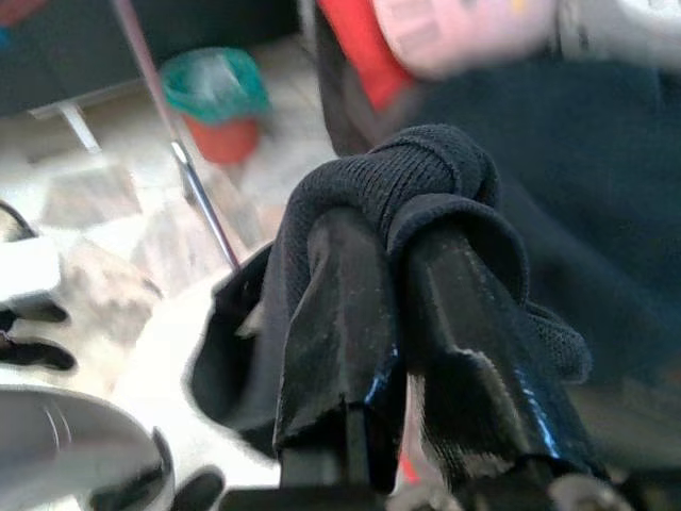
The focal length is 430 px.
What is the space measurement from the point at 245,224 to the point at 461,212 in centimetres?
104.5

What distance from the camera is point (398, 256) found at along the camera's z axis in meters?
0.07

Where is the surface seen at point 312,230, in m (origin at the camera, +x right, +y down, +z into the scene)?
(-0.006, -0.005, 0.095)

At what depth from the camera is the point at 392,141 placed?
9.5 centimetres

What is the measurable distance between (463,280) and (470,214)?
0.02 m

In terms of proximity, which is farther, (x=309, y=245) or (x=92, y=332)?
(x=92, y=332)

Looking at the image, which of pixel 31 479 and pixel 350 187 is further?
pixel 31 479

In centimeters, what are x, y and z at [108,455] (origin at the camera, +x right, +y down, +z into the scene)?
(-19.9, 17.3, 36.6)

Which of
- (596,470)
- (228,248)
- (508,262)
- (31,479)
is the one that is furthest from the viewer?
(228,248)

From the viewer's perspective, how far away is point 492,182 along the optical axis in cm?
9.8

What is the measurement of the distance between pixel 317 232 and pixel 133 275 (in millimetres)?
1112

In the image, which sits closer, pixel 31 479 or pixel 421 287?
pixel 421 287

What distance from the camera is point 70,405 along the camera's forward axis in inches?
13.42

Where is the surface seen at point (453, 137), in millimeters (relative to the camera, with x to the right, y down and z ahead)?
(25, -25, 95)

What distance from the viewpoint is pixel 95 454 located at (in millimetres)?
352

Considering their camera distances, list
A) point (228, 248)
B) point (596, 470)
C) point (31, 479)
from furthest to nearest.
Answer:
1. point (228, 248)
2. point (31, 479)
3. point (596, 470)

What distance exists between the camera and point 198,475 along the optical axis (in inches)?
29.84

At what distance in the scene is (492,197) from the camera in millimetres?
97

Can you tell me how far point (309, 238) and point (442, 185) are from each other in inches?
1.21

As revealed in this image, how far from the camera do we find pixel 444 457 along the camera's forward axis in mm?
65

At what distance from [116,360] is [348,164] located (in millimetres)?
1001

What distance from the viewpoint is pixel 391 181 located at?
0.09 metres

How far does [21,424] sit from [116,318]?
2.484 ft
